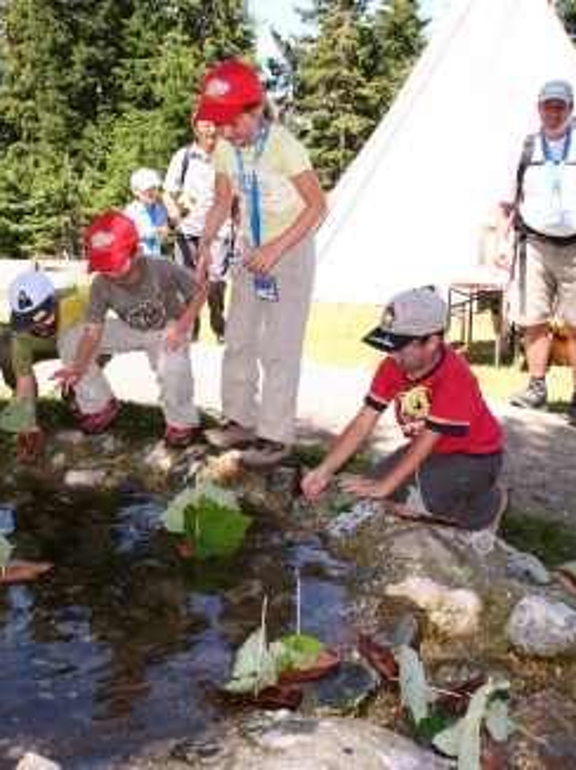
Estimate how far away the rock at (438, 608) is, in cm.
342.8
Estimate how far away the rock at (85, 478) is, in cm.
484.0
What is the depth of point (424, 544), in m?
3.71
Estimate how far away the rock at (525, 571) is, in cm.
351.4
